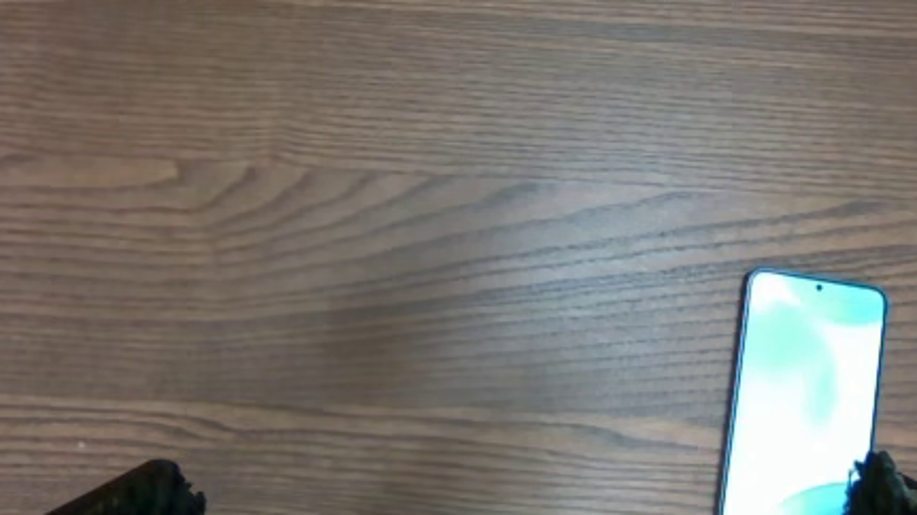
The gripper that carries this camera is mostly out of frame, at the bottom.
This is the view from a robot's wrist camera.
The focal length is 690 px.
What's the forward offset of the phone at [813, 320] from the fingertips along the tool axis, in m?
About 0.238 m along the axis.
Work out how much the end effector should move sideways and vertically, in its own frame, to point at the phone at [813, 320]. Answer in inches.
Go 5.8 in right and 4.6 in down.
